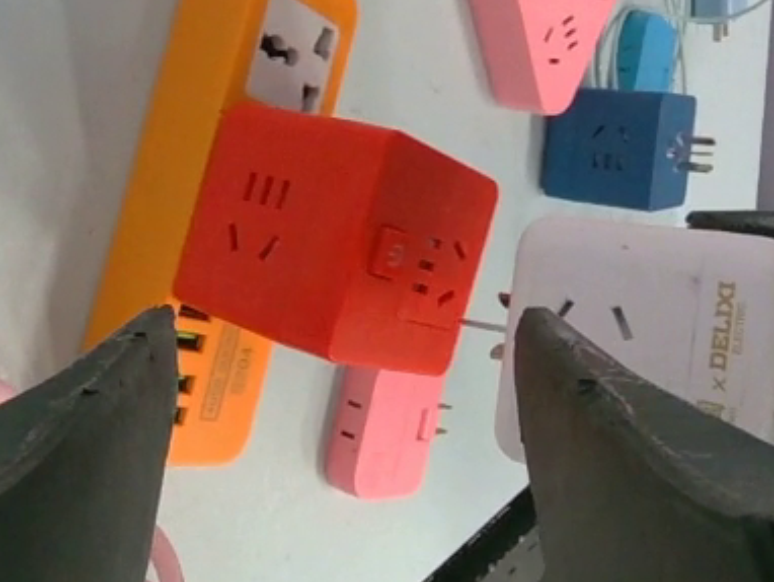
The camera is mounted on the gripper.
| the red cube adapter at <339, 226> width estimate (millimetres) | 80 |
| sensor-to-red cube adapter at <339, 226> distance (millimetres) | 213 |
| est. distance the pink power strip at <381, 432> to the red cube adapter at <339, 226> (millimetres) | 173 |
